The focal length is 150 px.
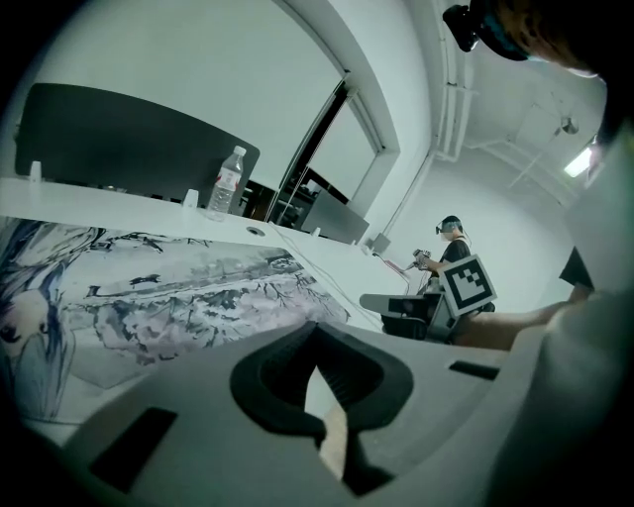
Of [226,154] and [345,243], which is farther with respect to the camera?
[345,243]

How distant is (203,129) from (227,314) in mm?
471

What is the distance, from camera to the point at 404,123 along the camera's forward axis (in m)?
0.970

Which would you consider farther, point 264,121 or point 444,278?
point 264,121

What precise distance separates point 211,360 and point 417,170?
2854 millimetres

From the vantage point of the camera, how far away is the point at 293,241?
0.602m

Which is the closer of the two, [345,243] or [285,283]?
[285,283]

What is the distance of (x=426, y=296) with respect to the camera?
0.544 ft

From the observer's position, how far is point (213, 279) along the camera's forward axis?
218mm

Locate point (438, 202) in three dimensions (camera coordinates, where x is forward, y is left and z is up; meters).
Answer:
(2.014, -2.020, 0.806)

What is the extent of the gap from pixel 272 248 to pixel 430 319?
0.417 meters

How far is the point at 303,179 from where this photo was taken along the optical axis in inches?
36.69

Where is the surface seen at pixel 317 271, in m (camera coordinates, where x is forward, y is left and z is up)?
(0.460, -0.003, -0.065)

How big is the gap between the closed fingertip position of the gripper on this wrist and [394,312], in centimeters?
13.9

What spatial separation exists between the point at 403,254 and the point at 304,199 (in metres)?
2.070

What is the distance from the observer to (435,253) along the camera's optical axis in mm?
2054

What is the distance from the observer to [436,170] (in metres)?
1.996

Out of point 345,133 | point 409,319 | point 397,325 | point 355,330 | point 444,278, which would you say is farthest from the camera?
point 345,133

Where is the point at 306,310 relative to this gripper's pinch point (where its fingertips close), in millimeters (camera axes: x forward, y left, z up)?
(169, 27, -63)

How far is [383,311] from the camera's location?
8.01 inches

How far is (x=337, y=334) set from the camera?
8.1cm

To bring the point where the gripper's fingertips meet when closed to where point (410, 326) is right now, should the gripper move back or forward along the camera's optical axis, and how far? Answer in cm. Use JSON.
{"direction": "forward", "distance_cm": 6.9}

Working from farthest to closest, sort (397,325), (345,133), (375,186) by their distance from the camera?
1. (375,186)
2. (345,133)
3. (397,325)

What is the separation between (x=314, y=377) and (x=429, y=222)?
2.763 metres

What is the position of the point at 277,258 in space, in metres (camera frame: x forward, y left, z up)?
(0.405, 0.107, -0.022)

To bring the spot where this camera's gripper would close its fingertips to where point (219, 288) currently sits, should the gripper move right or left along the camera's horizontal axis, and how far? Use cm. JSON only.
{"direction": "left", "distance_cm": 16.2}

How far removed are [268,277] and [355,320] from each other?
0.221 meters
